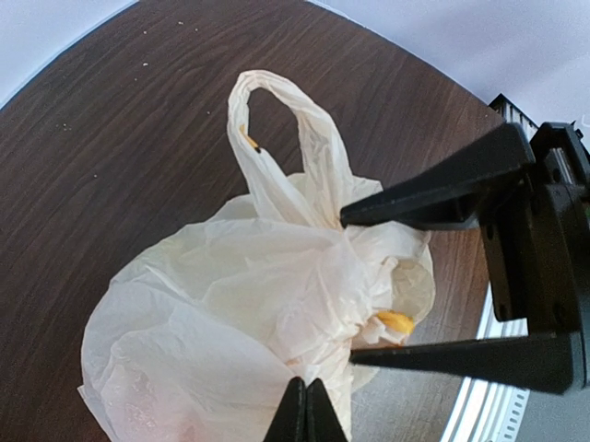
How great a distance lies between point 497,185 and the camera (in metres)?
0.100

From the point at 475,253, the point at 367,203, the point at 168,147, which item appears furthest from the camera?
the point at 475,253

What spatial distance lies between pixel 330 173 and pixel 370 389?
0.224 m

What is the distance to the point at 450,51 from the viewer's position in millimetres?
492

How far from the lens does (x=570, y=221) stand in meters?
0.079

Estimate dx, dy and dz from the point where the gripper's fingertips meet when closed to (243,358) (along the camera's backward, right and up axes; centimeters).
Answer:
(-1.8, -2.4, 0.4)

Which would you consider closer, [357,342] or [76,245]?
[357,342]

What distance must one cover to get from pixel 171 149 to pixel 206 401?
10.63 inches

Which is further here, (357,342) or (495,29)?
(495,29)

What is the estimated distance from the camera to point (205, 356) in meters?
0.122

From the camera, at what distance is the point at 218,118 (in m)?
0.337

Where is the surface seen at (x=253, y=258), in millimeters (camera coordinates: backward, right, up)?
(-144, -23, -13)

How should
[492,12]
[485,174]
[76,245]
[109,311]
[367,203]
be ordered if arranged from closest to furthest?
[485,174] < [367,203] < [109,311] < [76,245] < [492,12]

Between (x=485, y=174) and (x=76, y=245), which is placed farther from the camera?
(x=76, y=245)

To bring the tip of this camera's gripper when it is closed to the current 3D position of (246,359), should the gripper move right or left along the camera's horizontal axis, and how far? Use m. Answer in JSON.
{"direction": "left", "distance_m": 0.023}

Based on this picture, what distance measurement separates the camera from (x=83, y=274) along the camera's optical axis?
243mm

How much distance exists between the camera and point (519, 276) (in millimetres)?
115

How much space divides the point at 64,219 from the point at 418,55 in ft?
2.149

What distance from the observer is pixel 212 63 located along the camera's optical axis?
0.368m

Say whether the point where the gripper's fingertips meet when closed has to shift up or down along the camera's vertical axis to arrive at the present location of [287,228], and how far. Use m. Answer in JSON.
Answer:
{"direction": "up", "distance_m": 0.054}

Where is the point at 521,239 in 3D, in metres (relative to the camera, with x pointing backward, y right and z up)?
(-0.113, 0.096, -0.004)

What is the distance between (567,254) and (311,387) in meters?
0.093

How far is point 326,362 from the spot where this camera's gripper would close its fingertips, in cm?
1.2

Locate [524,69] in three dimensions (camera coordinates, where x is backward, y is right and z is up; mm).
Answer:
(-440, 429, 312)

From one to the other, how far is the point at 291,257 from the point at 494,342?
85mm

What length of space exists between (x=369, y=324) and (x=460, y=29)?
605 mm

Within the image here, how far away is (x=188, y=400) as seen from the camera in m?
0.124
